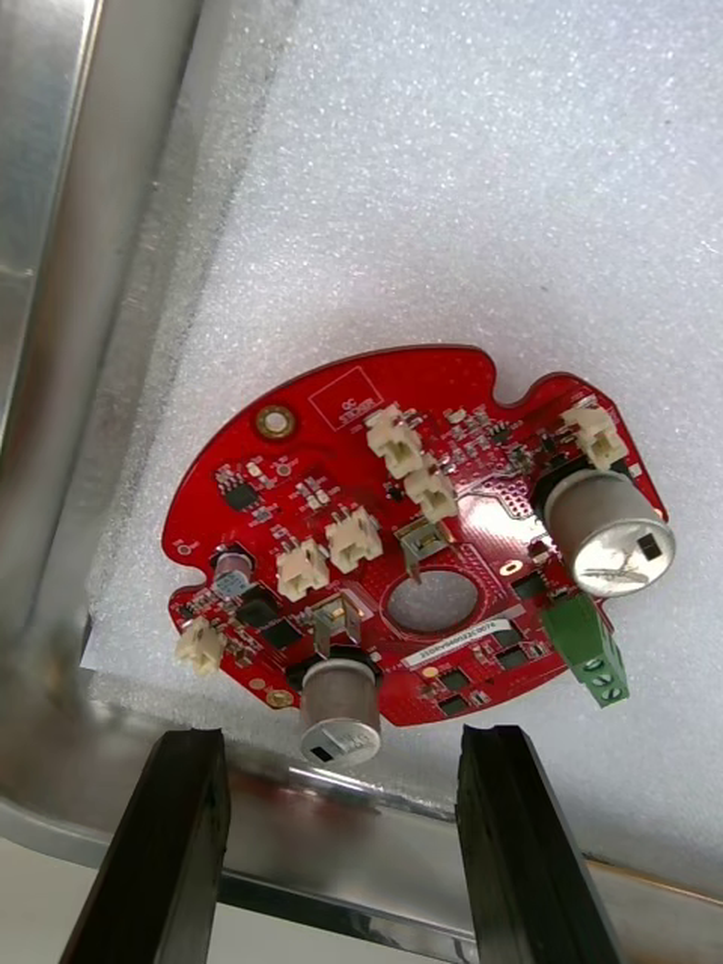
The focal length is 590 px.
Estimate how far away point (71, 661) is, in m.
0.127
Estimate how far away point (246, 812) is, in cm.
13.2
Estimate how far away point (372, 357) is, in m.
0.090
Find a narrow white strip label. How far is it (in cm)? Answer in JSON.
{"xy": [470, 634], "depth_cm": 12.3}
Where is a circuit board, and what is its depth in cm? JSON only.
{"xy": [305, 460], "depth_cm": 9.7}
